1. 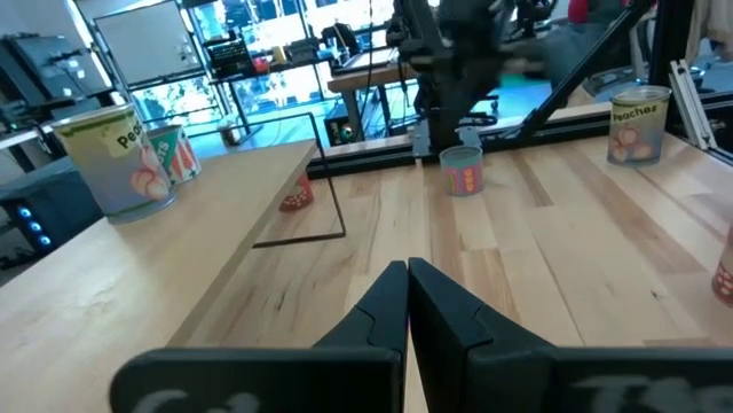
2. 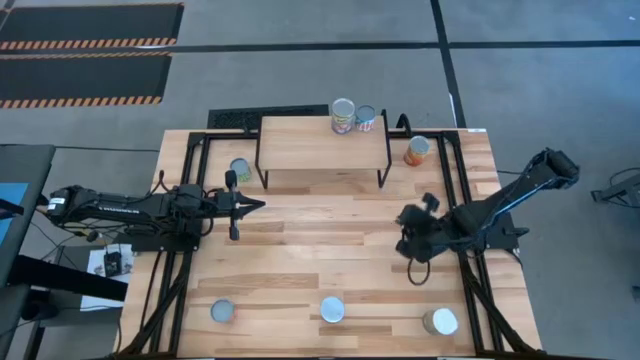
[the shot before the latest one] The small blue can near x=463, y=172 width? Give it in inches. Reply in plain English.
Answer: The true width of the small blue can near x=463, y=172 is 2.3 inches.
